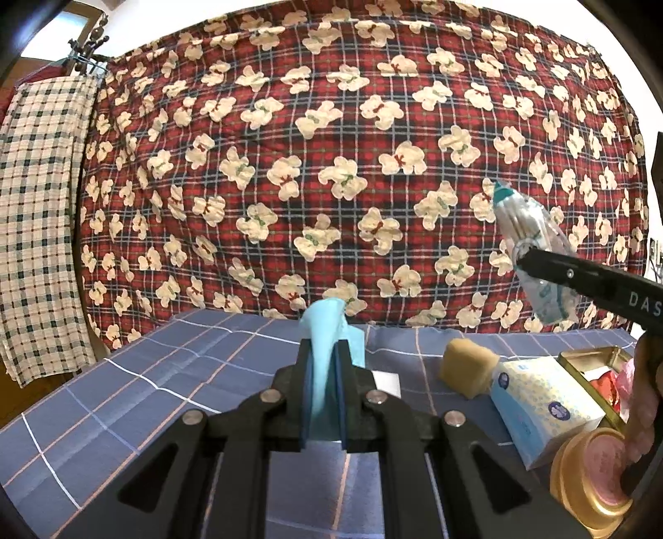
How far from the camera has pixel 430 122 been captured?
13.04 inches

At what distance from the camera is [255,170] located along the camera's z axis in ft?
1.30

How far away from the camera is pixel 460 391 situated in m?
0.26

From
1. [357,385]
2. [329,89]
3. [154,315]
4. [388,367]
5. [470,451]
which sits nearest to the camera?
[470,451]

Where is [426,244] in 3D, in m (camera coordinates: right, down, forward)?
(0.169, -0.064, 0.393)

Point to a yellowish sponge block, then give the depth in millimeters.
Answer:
(466, 365), 252 millimeters

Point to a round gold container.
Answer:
[592, 481]

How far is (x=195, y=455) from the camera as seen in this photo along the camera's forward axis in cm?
5.0

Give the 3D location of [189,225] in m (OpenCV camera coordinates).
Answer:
(-0.271, -0.117, 0.449)

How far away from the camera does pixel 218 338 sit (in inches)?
15.13

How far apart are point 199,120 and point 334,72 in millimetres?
280

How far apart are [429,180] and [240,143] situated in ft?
1.09

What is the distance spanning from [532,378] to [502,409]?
0.158ft

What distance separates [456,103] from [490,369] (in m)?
0.42

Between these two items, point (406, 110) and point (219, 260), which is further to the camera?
point (219, 260)

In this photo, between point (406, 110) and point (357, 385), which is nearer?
point (357, 385)

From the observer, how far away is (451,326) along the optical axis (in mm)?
441

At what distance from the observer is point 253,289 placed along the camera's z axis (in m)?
0.48

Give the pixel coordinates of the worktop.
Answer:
(124, 394)

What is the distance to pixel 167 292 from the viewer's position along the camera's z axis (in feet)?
1.77

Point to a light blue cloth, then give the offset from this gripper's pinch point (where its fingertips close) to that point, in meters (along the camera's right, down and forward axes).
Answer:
(327, 331), offset (0.002, -0.013, -0.020)

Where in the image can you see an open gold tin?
(596,360)

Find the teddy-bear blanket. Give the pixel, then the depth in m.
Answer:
(331, 145), 0.368 m
